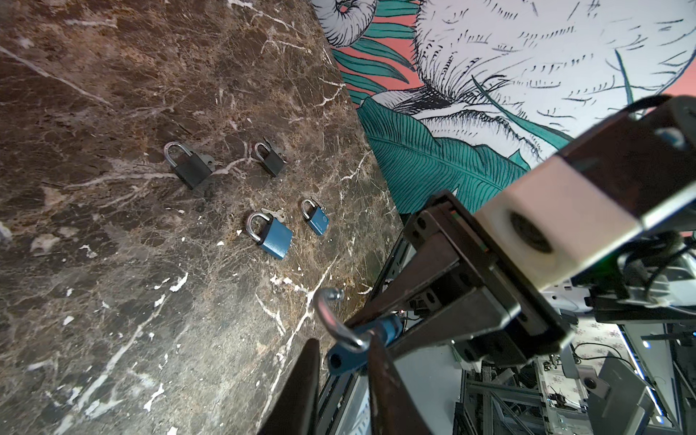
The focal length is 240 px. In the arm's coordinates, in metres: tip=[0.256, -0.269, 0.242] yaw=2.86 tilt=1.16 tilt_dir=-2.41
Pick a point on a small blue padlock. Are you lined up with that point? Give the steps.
Small blue padlock: pixel (316, 218)
Going straight down, the gripper lands at: (149, 340)
Offset right in the picture ~ 0.194 m
Offset up in the picture ~ 0.169 m
Picture right, in the arm's axes = (cos(yaw), sin(yaw)) = (cos(2.86), sin(2.86)) = (-0.961, 0.278)
Picture up, in the arm's axes = (-sin(yaw), cos(yaw)) = (-0.278, -0.961)
Move = offset right * picture right + offset up * picture up = 0.194 * (-0.961, 0.278) + 0.169 * (-0.278, -0.961) = (-0.233, -0.108) m
Goal = tip + move = (0.256, -0.269) + (-0.233, -0.108) = (0.023, -0.377) m
Distance to move = sqrt((-0.233)**2 + (-0.108)**2) = 0.257 m
Lined up (within 0.02 m)? 0.257 >= 0.02, so no
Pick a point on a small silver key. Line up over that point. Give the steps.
Small silver key: pixel (276, 215)
Going straight down, the gripper lands at: (149, 340)
Offset right in the picture ~ 0.121 m
Offset up in the picture ~ 0.156 m
Picture right, in the arm's axes = (cos(yaw), sin(yaw)) = (cos(2.86), sin(2.86)) = (-0.961, 0.278)
Picture up, in the arm's axes = (-sin(yaw), cos(yaw)) = (-0.278, -0.961)
Move = offset right * picture right + offset up * picture up = 0.121 * (-0.961, 0.278) + 0.156 * (-0.278, -0.961) = (-0.160, -0.116) m
Goal = tip + move = (0.256, -0.269) + (-0.160, -0.116) = (0.096, -0.385) m
Distance to move = sqrt((-0.160)**2 + (-0.116)**2) = 0.198 m
Lined up to begin with (within 0.02 m)? 0.198 >= 0.02, so no
